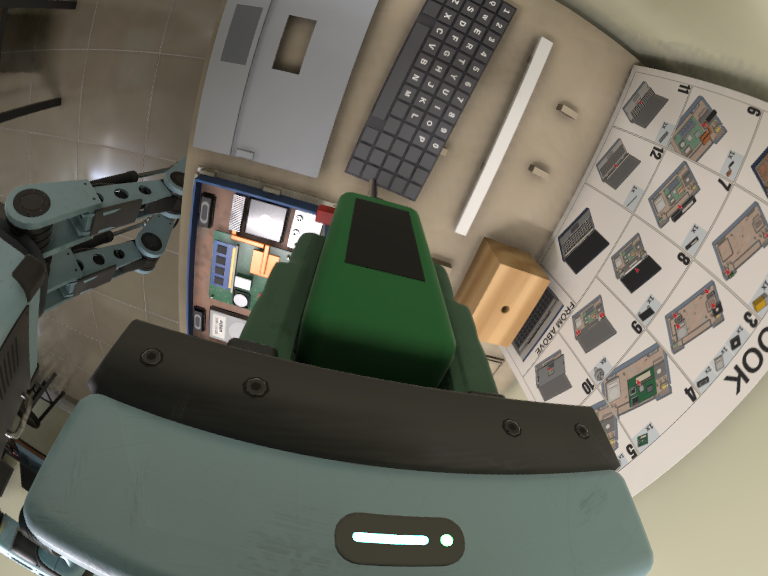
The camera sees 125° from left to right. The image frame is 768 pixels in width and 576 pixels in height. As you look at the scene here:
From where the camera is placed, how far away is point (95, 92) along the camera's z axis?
917mm

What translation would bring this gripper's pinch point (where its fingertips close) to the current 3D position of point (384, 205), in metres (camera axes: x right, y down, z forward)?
(0.006, -0.030, 0.010)

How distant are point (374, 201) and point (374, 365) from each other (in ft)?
0.32

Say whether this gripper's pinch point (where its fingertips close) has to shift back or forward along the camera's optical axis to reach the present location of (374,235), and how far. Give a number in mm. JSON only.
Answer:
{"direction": "back", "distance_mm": 23}

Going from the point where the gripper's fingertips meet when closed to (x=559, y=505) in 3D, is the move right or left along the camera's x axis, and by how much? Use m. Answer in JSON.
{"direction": "right", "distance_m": 0.038}

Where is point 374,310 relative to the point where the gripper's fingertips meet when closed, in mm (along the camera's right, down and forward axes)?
(4, 15, -62)

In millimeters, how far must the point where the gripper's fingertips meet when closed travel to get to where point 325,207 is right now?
56

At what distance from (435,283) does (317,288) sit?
40 millimetres

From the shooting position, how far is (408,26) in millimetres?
287

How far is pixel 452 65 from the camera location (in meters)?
0.30

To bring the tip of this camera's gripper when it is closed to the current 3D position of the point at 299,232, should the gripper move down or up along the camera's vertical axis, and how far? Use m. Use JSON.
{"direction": "up", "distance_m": 0.054}

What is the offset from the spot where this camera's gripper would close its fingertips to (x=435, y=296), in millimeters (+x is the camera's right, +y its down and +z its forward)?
(22, 11, -47)

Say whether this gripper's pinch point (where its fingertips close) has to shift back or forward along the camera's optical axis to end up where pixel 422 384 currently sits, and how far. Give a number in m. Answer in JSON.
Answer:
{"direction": "back", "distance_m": 0.060}

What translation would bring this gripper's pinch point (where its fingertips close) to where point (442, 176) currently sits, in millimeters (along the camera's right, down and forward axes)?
(72, -116, 225)

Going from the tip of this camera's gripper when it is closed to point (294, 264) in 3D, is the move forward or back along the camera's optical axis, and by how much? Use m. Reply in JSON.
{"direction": "back", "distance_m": 0.036}

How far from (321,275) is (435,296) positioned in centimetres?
3.4

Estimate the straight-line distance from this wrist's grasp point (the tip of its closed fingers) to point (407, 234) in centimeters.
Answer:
2.4

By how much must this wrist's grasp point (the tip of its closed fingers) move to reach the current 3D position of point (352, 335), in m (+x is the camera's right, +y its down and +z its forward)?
(-0.002, 0.020, -0.068)

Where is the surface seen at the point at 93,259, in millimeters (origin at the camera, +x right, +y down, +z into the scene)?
(-703, -69, 645)

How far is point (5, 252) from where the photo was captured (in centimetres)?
27.9
